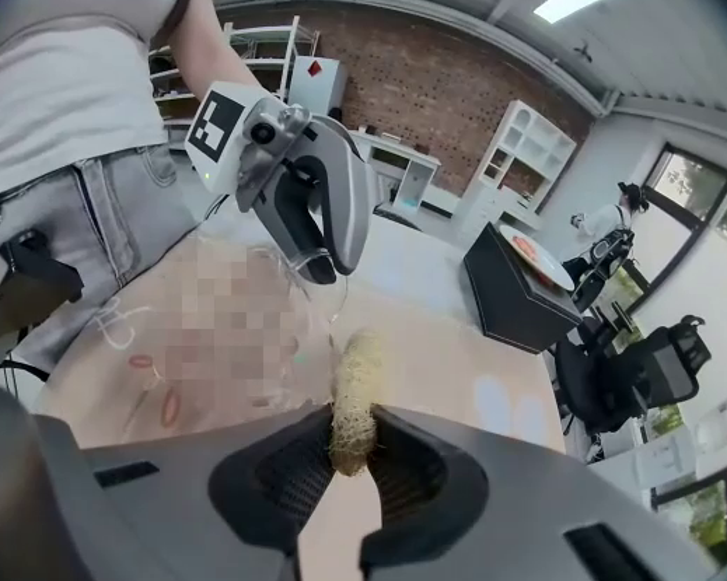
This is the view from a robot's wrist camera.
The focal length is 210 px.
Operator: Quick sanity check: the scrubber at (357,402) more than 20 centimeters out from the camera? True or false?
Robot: False.
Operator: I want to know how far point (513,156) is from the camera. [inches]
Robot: The depth is 84.1 inches.
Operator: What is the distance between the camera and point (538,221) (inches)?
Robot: About 95.2 inches from the camera.
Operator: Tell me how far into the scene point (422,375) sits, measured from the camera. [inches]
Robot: Around 8.3 inches.
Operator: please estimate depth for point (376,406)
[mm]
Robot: About 101 millimeters.
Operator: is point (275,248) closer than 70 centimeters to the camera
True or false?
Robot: True.
